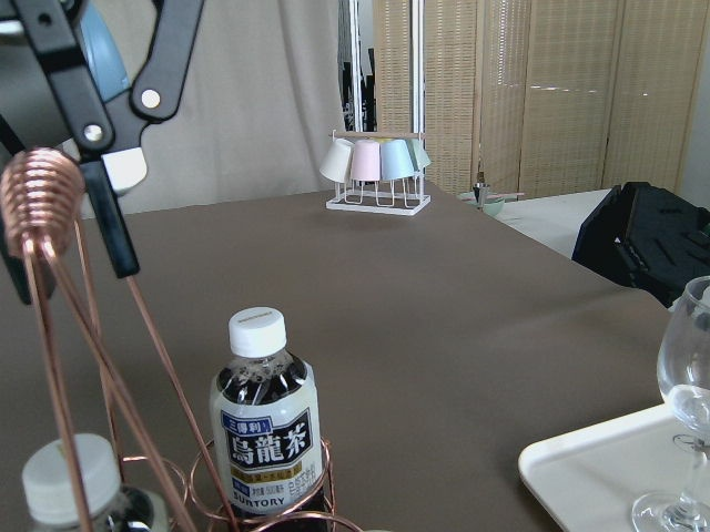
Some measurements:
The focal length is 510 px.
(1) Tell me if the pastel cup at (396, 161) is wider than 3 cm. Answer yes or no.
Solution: Yes
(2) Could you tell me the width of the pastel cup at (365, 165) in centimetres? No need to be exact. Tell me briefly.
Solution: Looks like 6 cm.
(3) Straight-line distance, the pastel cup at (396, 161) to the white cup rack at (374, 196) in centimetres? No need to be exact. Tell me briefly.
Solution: It comes to 19 cm.
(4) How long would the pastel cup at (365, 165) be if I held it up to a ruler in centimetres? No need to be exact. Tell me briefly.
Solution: About 9 cm.
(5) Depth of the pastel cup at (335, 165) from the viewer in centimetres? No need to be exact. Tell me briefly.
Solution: Roughly 119 cm.
